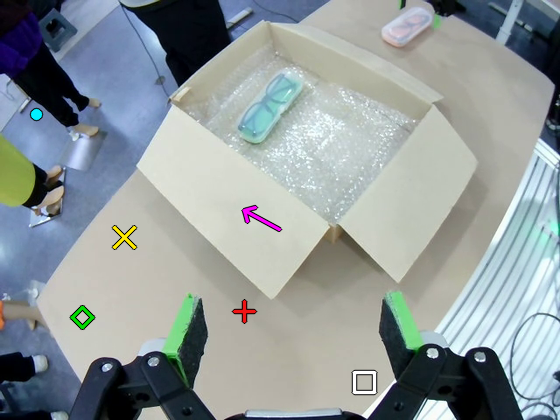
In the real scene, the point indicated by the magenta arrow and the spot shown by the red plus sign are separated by 0.160 m, point to point.
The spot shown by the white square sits 0.417 m from the camera.
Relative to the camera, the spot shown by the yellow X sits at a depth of 0.547 m.
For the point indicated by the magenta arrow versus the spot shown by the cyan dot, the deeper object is the spot shown by the cyan dot.
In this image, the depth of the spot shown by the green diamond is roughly 0.505 m.
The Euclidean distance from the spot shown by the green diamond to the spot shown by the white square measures 0.514 m.
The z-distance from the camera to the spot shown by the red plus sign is 0.476 m.
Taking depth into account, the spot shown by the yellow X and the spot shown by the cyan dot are 2.584 m apart.
